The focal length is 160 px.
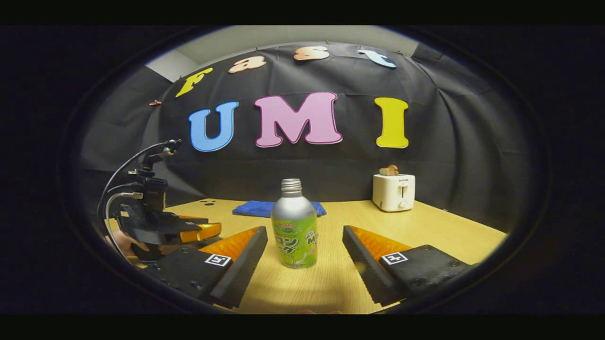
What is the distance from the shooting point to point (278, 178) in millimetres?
689

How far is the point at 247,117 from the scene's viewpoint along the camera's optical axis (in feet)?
2.040

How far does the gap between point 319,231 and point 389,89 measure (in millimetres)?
801

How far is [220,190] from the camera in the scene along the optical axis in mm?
715

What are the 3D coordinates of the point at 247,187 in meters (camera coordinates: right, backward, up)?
(-0.277, -0.707, -0.077)

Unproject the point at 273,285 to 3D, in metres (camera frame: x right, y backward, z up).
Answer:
(-0.046, -0.167, -0.198)

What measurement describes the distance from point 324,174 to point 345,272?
0.514 m

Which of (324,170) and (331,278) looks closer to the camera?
(331,278)

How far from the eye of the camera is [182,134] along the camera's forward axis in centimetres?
55.2

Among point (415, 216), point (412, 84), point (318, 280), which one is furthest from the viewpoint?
point (412, 84)

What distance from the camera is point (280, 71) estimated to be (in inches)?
22.89

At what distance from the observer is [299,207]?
19.4 cm

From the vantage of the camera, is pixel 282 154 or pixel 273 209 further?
pixel 282 154

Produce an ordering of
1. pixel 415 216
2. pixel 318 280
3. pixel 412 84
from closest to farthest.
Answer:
pixel 318 280
pixel 415 216
pixel 412 84

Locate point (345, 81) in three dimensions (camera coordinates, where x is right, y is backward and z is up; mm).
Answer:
(202, -573, 509)

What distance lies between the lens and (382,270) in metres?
0.061

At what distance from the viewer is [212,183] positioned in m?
0.701

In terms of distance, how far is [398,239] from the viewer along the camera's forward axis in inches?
11.34

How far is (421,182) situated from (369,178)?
0.329 meters

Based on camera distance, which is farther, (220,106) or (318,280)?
(220,106)

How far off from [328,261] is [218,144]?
27.56 inches

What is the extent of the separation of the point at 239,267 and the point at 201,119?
2.561 ft

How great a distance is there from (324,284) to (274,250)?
150 millimetres
